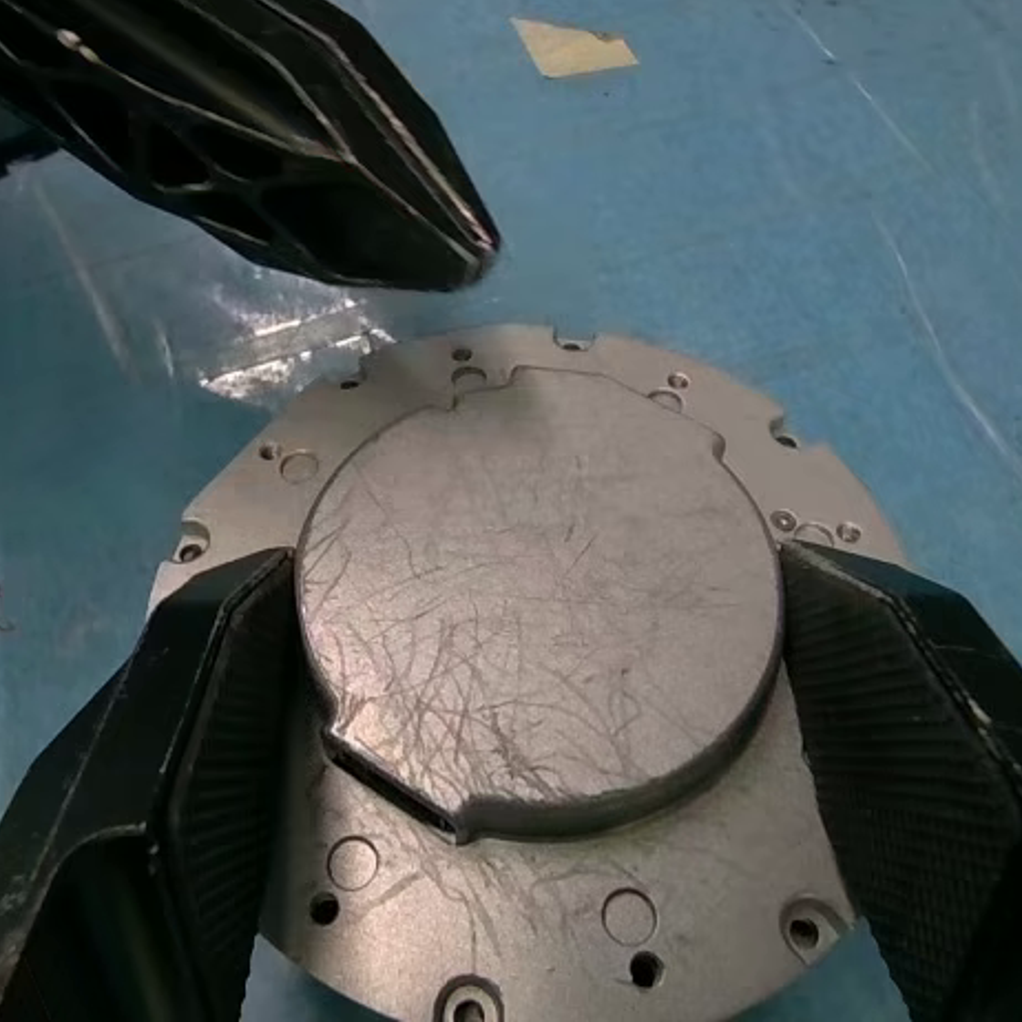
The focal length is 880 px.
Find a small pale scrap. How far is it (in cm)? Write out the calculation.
Position in the image: (562, 49)
Opposite edges: (525, 45), (636, 65)
Size in the image = √((636 − 525)² + (65 − 45)²) = 113 px
True size ≈ 2.8 cm
Distance = focal length × true size / size in the image = 880 × 2.8 / 113 = 21.8 cm
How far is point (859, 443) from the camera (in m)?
0.15
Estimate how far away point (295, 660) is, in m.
0.10
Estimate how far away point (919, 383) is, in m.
0.16
